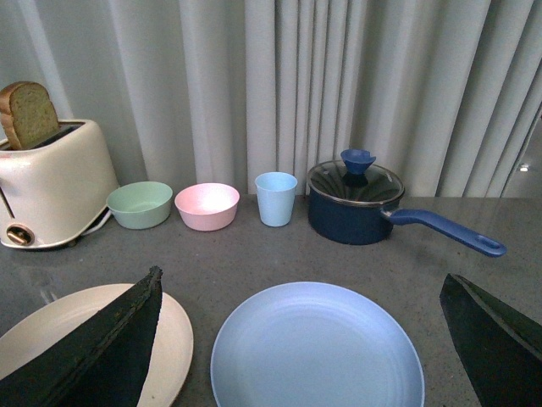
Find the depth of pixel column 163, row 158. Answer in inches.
27.7 in.
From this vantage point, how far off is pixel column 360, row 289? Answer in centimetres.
48.4 cm.
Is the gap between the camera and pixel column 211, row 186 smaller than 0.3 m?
No.
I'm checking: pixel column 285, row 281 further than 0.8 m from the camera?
No.
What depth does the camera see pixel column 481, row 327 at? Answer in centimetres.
8.3 cm.
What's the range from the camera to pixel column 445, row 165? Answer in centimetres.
71.2 cm.
